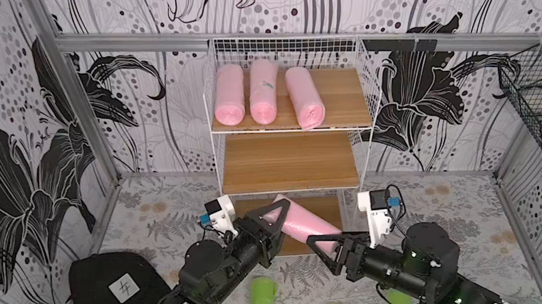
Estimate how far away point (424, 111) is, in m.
1.113
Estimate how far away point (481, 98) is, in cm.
108.9
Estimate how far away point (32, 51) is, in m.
0.880
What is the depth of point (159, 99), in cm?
107.8
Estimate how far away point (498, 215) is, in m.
1.133
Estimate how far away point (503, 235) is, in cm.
109.5
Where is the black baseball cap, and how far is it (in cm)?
(106, 286), 91.5 cm
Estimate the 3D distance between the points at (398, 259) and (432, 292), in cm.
7.6
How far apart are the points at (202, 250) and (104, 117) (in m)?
0.728
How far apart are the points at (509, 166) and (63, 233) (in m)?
1.254
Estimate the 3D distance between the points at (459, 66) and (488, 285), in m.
0.546
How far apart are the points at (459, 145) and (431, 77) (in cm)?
25.8
